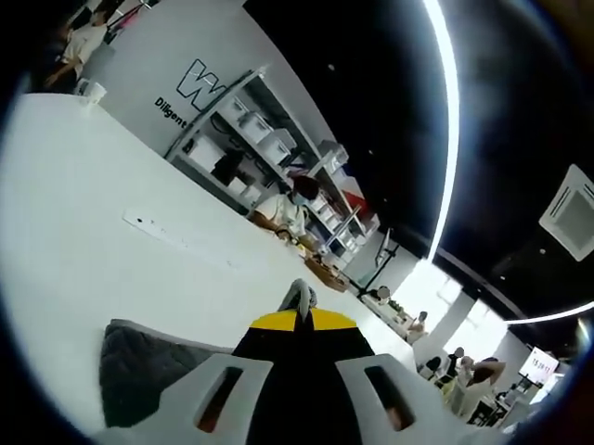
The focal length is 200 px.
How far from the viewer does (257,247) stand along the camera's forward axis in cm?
71.8

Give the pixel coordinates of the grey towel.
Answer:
[140, 365]

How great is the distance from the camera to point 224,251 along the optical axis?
439 mm

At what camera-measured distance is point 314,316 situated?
88 mm

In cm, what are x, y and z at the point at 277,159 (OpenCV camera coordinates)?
(-25.9, -72.9, 223.2)

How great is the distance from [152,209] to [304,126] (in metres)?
3.013

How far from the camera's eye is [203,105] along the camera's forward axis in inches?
74.07

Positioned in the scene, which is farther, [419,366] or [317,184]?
[419,366]

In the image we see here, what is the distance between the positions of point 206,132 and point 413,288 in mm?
5716

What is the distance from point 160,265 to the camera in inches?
8.33

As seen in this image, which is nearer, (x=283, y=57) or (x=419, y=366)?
(x=283, y=57)

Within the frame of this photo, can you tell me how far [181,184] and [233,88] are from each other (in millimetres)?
1491

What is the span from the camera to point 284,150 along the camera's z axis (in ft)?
7.185

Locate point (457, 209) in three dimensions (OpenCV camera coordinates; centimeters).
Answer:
(271.2, -21.8, 258.3)

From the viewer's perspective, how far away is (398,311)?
2932 millimetres

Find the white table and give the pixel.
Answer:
[83, 232]

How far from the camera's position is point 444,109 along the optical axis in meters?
1.422

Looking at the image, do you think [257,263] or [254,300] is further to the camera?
[257,263]

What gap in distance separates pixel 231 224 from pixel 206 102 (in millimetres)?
2078
